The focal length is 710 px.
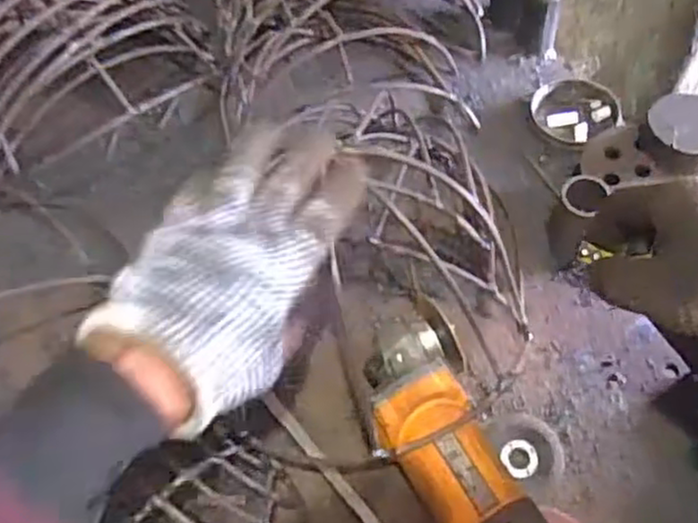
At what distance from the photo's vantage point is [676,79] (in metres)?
1.436

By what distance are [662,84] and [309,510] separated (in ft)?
4.214

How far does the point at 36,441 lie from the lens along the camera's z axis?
34.7 centimetres

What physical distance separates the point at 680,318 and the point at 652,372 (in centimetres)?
20.7

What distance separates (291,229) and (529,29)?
1.482 ft

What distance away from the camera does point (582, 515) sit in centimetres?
50.4

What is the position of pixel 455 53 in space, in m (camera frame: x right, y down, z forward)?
(0.117, -0.225, 0.743)

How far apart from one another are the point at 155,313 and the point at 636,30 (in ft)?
4.018

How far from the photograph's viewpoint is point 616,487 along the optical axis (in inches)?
20.19

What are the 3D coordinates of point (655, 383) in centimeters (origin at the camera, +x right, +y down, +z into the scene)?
(24.6, 9.8, 54.1)

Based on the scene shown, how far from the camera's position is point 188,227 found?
1.307 feet

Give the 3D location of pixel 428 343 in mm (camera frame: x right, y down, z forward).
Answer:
(63, 61, 538)

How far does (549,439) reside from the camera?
1.739ft

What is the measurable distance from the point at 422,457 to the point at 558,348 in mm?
165

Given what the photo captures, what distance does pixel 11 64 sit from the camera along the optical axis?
1.992ft

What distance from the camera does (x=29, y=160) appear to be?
0.650 metres

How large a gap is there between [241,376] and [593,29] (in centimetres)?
111.4

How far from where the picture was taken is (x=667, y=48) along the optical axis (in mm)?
1361
